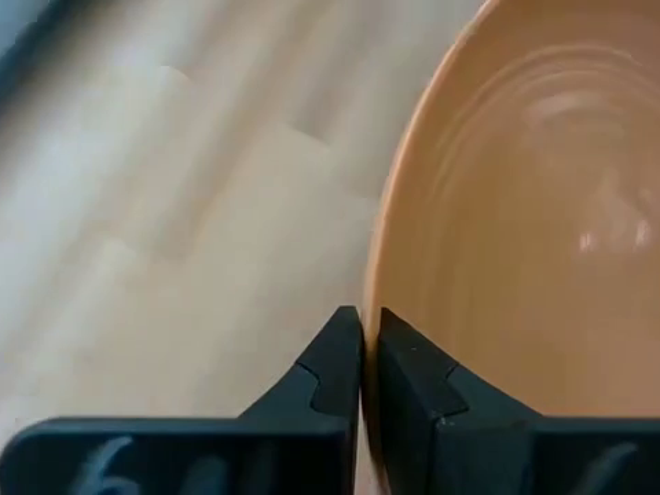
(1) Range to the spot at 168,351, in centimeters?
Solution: 23 cm
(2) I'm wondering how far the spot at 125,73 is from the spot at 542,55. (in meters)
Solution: 0.25 m
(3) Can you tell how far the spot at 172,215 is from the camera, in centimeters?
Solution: 26 cm
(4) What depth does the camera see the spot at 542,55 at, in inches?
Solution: 6 in
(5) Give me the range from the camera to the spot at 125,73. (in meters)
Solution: 0.28 m
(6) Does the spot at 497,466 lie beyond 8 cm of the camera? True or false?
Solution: False
